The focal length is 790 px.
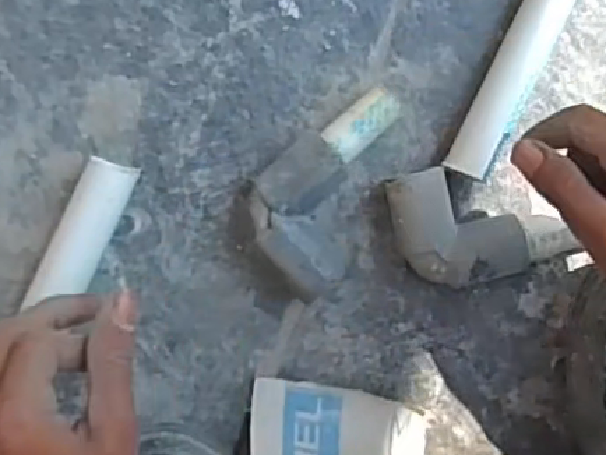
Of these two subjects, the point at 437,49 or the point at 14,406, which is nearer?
the point at 14,406

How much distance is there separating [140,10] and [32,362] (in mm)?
187

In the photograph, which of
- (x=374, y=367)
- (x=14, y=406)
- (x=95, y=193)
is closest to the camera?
(x=14, y=406)

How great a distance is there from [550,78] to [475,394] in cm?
18.7

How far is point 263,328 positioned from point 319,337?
3.1 centimetres

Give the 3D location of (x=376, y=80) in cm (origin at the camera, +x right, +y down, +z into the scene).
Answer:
(4.1, -8.2, 43.2)

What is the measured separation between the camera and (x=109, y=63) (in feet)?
1.384

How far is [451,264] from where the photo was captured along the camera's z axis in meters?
0.412

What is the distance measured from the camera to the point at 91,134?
0.426m

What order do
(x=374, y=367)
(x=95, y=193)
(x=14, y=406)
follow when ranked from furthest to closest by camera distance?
(x=374, y=367) → (x=95, y=193) → (x=14, y=406)

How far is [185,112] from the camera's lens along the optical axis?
1.405 feet

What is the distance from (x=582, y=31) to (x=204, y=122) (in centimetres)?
22.1

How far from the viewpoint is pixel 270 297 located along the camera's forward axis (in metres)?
0.442

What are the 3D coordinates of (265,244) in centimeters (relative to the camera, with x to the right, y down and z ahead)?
(-1.8, 0.8, 40.9)

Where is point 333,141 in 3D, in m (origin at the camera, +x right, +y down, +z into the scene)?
(0.016, -0.044, 0.406)

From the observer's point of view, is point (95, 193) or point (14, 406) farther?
point (95, 193)

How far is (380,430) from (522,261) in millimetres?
125

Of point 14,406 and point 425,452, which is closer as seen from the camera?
point 14,406

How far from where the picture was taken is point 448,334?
1.477ft

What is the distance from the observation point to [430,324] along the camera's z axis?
0.449 m

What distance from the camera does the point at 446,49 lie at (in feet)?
1.414

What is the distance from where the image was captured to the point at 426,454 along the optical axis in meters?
0.458

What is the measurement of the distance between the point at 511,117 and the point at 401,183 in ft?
0.228
